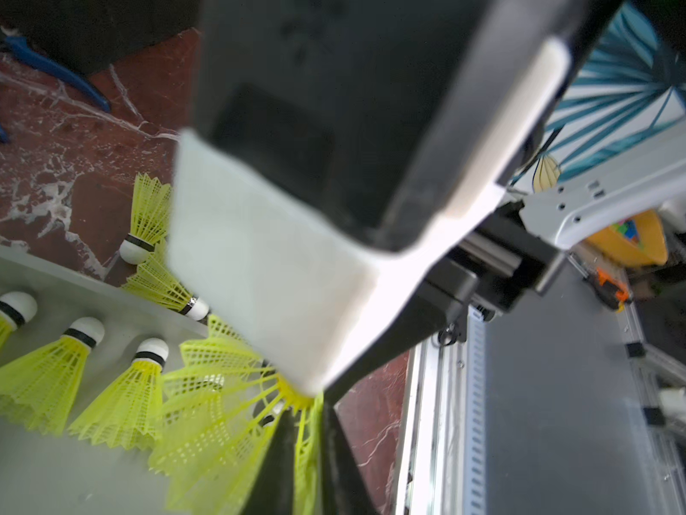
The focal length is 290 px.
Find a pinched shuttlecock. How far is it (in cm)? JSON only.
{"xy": [151, 194], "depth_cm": 28.1}
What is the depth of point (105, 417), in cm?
19.9
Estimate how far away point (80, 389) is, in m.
0.24
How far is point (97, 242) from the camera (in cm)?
29.2
